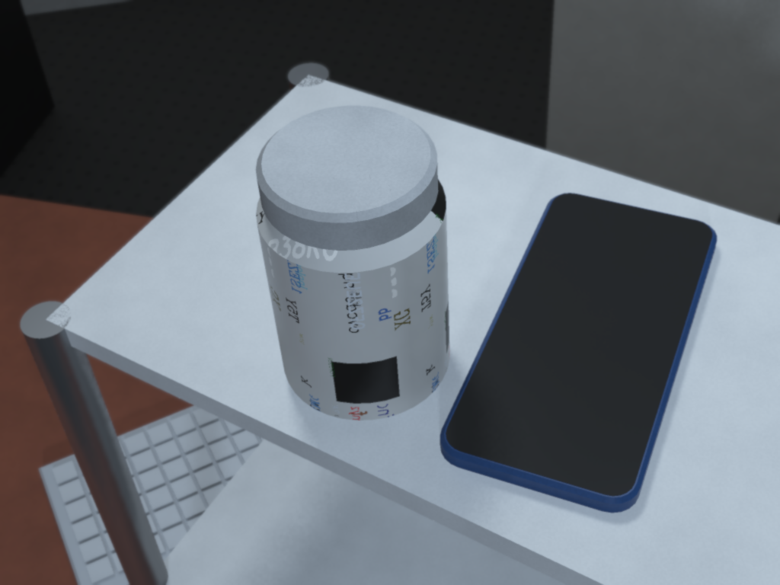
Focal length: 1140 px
Quick one: depth of the jar near (x=356, y=260)? Give it in millimeters.

340

For the phone near (x=583, y=353) and the point at (x=631, y=180), which is farther from the camera?

point at (x=631, y=180)

800 mm — is the point at (x=367, y=437) closer than that to the camera? Yes or no?

yes

Okay, the point at (x=577, y=177) versus the point at (x=218, y=483): which one's closer to the camera?

point at (x=577, y=177)

what's the gap in depth from the point at (x=481, y=321) to the point at (x=475, y=114)
Give it in millimeters.

2082

